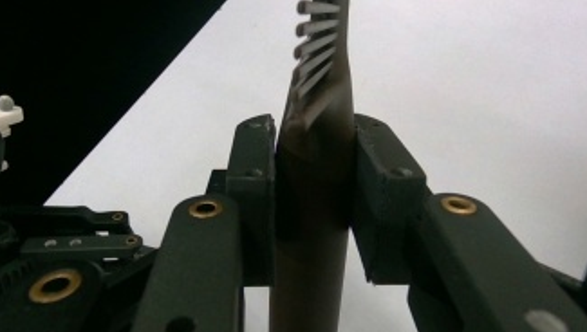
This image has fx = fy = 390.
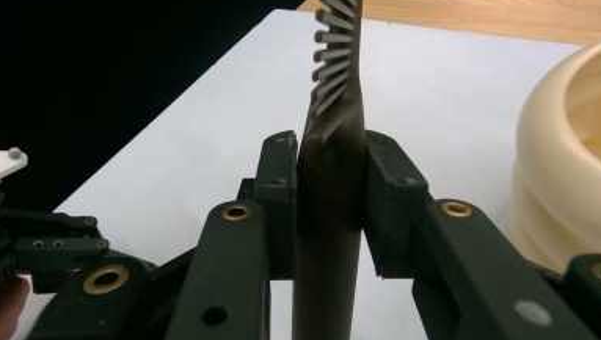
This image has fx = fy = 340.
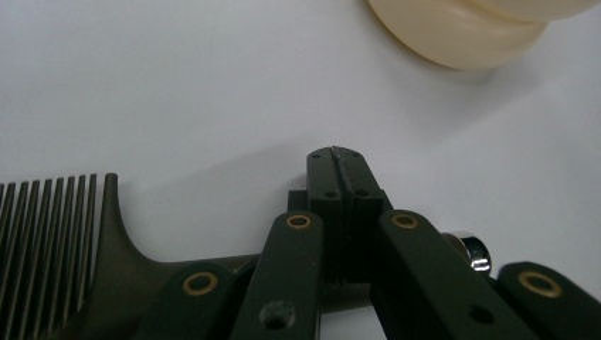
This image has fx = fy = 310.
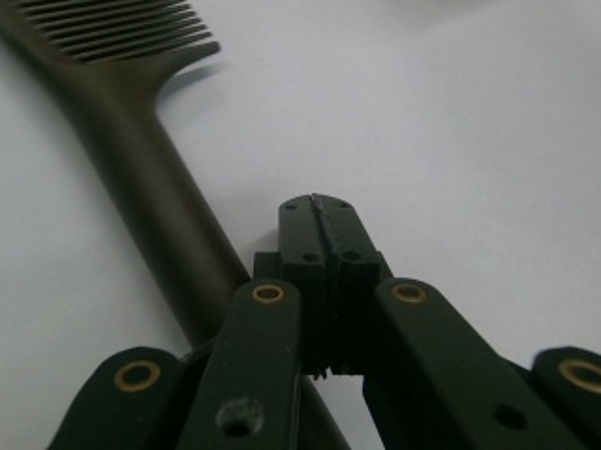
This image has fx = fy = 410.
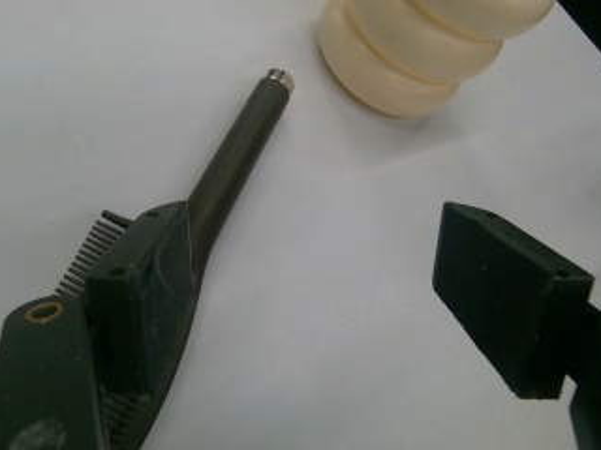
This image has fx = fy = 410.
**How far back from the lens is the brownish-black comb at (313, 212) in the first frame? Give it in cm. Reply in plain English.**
Looking through the camera, the brownish-black comb at (313, 212) in the first frame is about 9.3 cm away.

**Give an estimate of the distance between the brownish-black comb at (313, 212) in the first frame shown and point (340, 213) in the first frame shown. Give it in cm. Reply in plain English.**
The estimated distance from point (340, 213) in the first frame shown to the brownish-black comb at (313, 212) in the first frame shown is 0.8 cm.

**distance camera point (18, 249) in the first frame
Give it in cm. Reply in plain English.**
Looking through the camera, point (18, 249) in the first frame is about 16.0 cm away.

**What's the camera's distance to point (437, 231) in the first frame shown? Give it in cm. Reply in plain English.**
From the look of it, point (437, 231) in the first frame shown is 7.0 cm from the camera.

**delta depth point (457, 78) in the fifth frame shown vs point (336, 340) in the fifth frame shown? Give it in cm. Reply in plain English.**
The depth of point (457, 78) in the fifth frame shown minus the depth of point (336, 340) in the fifth frame shown comes out to 5.0 cm.

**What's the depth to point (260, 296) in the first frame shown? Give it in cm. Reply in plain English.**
Point (260, 296) in the first frame shown appears at a camera distance of 22.8 cm.

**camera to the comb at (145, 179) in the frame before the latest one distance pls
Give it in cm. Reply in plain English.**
The z-distance from the camera to the comb at (145, 179) in the frame before the latest one is 8.4 cm.

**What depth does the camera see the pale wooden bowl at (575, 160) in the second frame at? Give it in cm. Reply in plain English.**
The z-distance from the camera to the pale wooden bowl at (575, 160) in the second frame is 11.0 cm.

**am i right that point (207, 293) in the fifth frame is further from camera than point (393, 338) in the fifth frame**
no

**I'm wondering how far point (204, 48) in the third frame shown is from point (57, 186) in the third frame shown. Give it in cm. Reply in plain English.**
A straight line from point (57, 186) in the third frame shown to point (204, 48) in the third frame shown would be 6.7 cm long.

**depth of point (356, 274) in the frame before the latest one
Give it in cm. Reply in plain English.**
Point (356, 274) in the frame before the latest one appears at a camera distance of 7.7 cm.

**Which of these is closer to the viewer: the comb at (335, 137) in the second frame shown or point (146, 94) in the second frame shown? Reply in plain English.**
Weighing the comb at (335, 137) in the second frame shown against point (146, 94) in the second frame shown for camera distance, the nearer is the comb at (335, 137) in the second frame shown.

